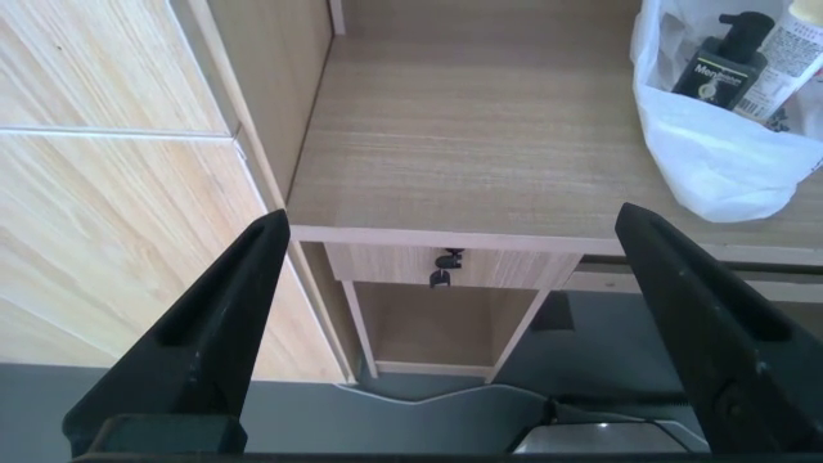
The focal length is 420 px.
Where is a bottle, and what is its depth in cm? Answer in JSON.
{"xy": [727, 64], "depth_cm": 40.8}
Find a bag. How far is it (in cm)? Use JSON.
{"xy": [736, 165], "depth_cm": 38.3}
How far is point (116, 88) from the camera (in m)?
0.283
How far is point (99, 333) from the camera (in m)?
0.768
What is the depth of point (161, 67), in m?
0.268
